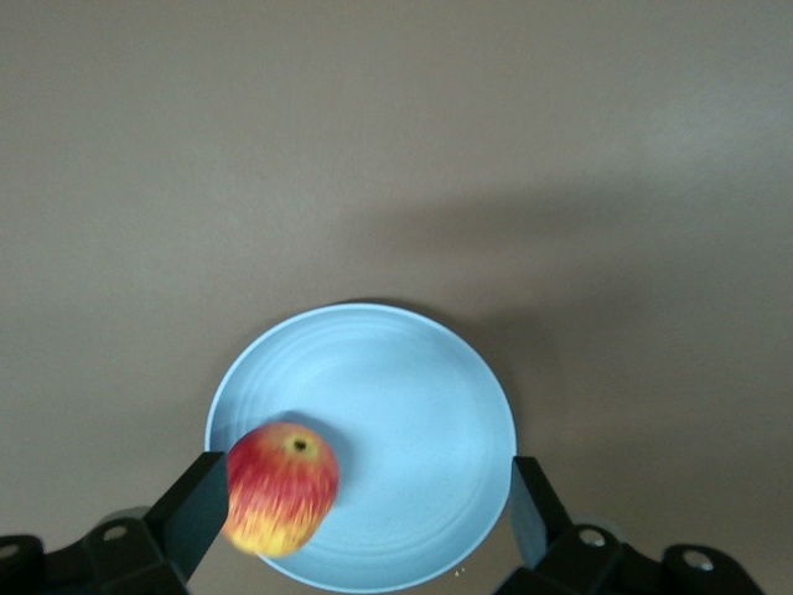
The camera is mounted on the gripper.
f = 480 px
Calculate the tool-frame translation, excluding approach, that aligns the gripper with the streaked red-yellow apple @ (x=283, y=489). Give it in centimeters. It's 5.2 centimeters to the left and 4.5 centimeters down in the gripper's frame.
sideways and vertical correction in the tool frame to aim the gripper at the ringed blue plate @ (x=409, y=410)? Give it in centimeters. In the gripper frame, pointing the fingers straight at the ringed blue plate @ (x=409, y=410) calls for a shift of 1.6 centimeters to the right and 2.4 centimeters down.
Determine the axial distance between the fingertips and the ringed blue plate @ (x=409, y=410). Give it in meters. Estimated 0.155 meters.
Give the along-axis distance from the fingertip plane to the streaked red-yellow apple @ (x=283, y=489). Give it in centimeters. The streaked red-yellow apple @ (x=283, y=489): 8.7 centimeters.
